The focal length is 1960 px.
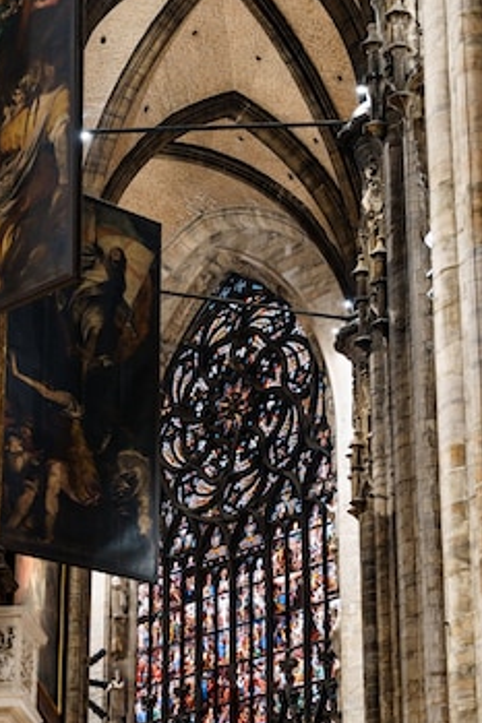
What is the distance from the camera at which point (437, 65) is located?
10.8 meters

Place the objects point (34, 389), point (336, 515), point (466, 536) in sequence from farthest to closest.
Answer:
point (336, 515)
point (34, 389)
point (466, 536)

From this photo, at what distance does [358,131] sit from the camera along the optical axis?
2197 cm

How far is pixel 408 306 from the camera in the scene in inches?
756

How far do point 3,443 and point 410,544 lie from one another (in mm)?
4102

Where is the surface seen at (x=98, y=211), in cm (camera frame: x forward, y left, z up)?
(1661, 121, 127)

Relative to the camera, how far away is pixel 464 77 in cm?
1051

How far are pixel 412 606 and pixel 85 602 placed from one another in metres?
11.3

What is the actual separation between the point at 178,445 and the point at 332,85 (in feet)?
24.9

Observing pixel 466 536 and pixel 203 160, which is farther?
pixel 203 160

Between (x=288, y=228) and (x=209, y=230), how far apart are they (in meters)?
1.54

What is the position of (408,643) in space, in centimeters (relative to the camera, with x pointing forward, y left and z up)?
(1741, -149, -251)

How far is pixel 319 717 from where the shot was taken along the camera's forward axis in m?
28.3

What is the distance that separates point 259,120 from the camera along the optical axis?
3016 centimetres

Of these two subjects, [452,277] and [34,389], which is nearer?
[452,277]

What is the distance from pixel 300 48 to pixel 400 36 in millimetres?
10107

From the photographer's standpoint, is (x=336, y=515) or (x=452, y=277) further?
(x=336, y=515)

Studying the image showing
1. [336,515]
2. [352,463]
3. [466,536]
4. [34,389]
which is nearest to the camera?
[466,536]

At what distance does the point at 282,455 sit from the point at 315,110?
6.00 metres

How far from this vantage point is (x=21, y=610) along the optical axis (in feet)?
47.2

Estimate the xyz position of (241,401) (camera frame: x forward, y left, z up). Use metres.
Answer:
(32.12, 0.00, -0.66)

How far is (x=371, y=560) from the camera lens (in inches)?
830

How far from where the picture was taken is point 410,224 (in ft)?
60.8
